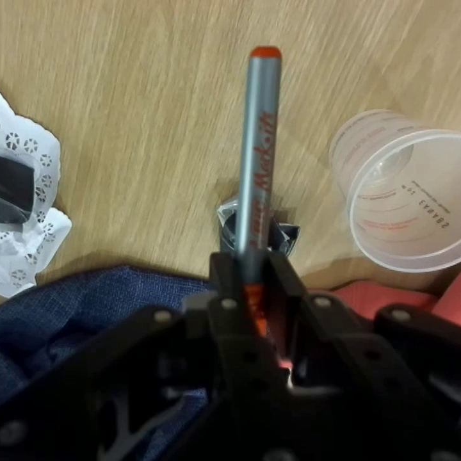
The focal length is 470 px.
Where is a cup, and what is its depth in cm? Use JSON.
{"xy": [426, 198], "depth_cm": 33.8}
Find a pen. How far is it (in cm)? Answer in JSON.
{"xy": [260, 147], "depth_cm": 14.6}
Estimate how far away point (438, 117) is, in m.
0.366
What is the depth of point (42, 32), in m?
0.348
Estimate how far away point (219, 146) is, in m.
0.382
